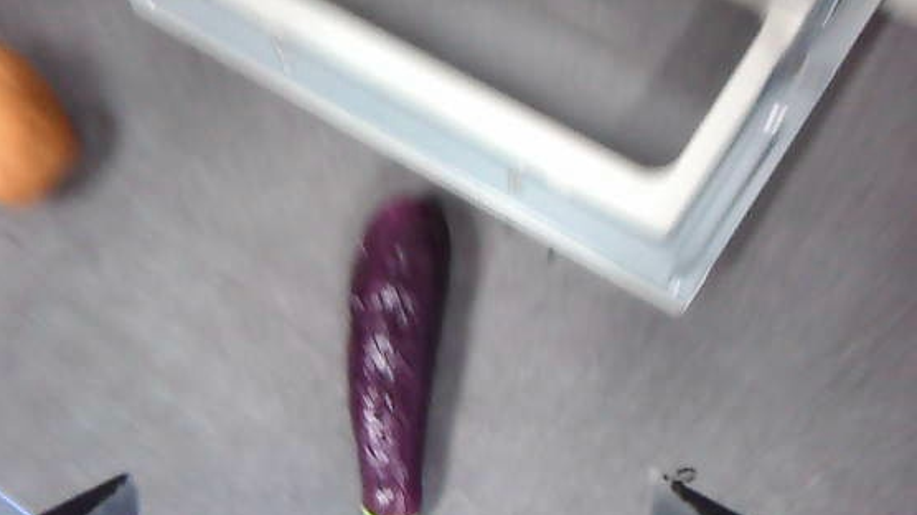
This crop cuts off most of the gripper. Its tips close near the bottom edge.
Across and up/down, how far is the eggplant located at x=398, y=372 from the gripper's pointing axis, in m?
0.001 left; 0.052 down
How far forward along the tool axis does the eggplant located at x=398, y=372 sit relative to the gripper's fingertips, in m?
0.180
